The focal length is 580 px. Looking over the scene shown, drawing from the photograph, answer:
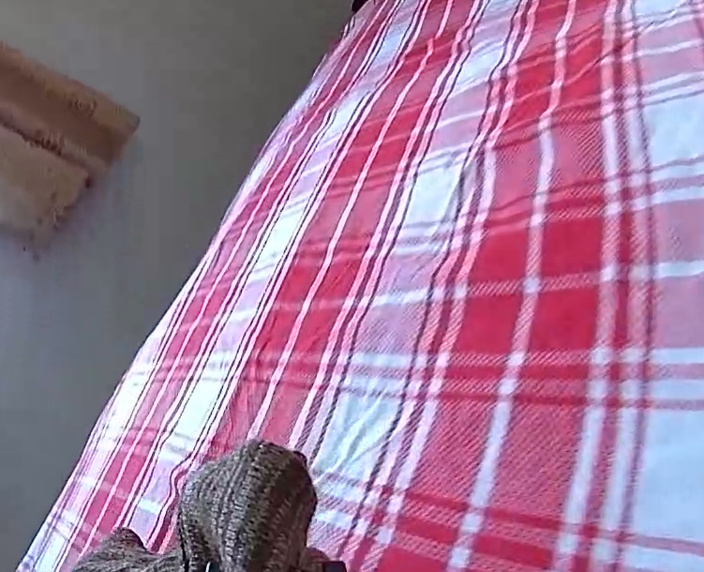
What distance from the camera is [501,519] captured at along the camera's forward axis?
0.595 ft

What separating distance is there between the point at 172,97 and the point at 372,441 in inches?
53.50

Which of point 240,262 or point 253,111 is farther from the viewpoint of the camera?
point 253,111

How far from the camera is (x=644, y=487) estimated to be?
0.153 metres

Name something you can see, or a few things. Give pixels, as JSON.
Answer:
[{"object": "garment", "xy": [256, 526]}]

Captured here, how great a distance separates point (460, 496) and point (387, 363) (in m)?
0.091

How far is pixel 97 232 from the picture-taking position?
1228 millimetres

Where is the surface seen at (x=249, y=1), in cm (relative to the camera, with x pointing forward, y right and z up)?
(163.1, -27.3, 89.8)

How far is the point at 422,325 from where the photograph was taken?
0.915 ft

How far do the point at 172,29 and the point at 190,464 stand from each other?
1.427m

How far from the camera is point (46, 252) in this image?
115.3 centimetres

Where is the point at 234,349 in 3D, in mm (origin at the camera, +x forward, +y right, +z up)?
(400, -82, -44)

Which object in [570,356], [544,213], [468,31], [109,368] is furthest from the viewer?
[109,368]

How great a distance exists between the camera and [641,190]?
226 mm

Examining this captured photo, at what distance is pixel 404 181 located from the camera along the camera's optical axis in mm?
380

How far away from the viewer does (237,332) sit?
41.3cm

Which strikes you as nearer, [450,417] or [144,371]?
[450,417]

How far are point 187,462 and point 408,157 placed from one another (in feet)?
0.830
